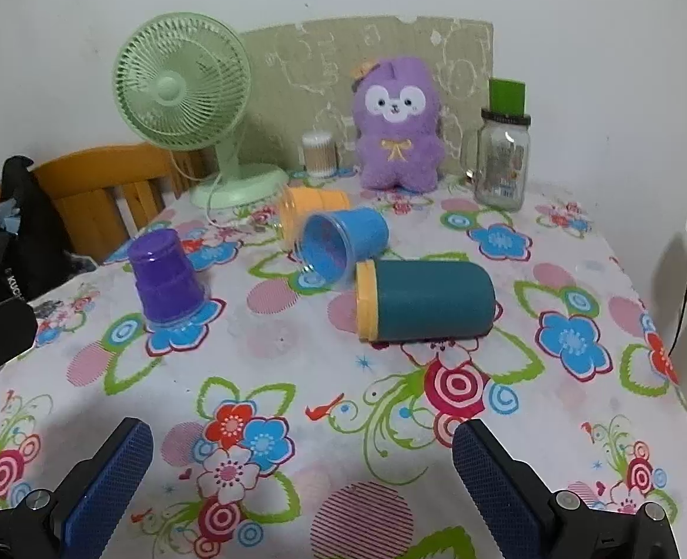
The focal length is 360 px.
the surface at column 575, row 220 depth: 47 cm.
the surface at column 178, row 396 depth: 25 cm.
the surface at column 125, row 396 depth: 25 cm.
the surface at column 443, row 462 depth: 20 cm.
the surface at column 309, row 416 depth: 24 cm.
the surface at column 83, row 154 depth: 69 cm.
